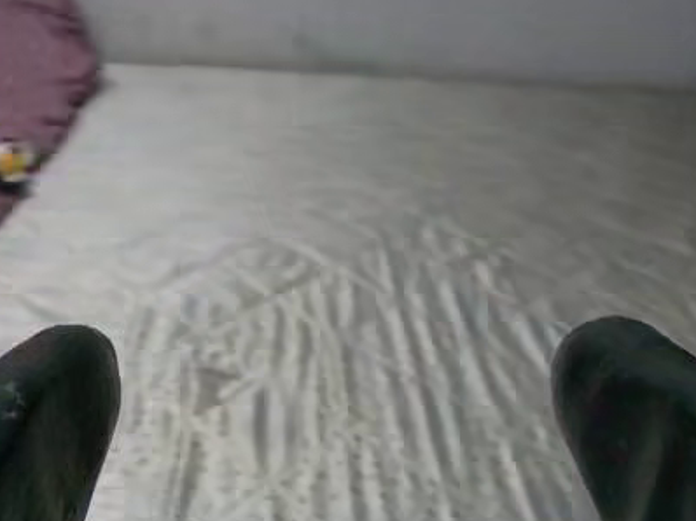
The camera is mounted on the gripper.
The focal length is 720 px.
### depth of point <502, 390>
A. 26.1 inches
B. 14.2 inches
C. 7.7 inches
A.

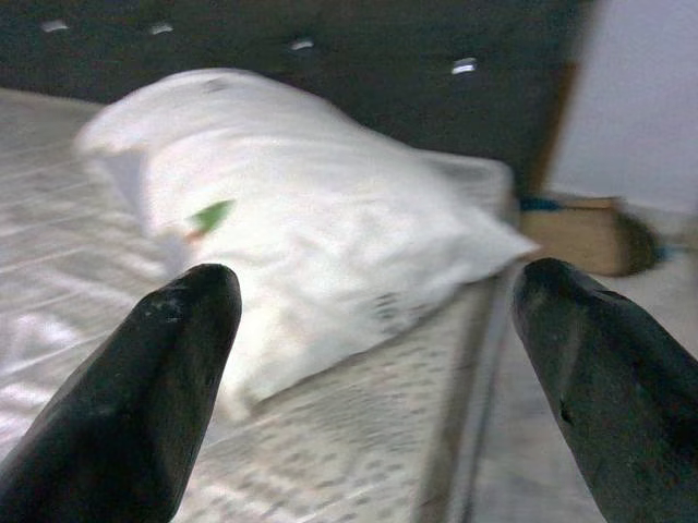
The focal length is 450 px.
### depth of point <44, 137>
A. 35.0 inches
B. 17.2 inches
A.

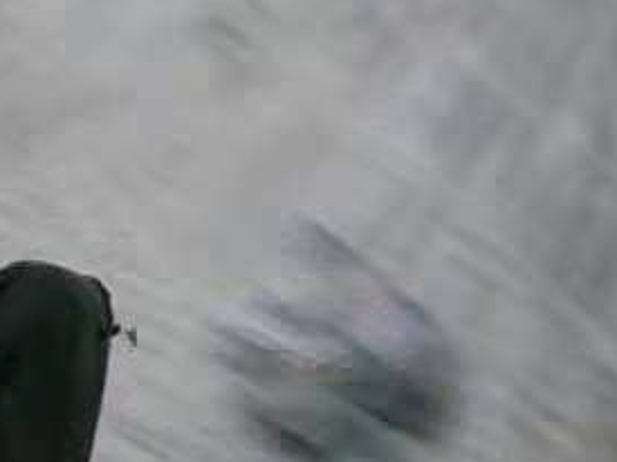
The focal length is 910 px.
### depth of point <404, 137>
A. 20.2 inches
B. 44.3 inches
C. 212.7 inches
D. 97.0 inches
A.

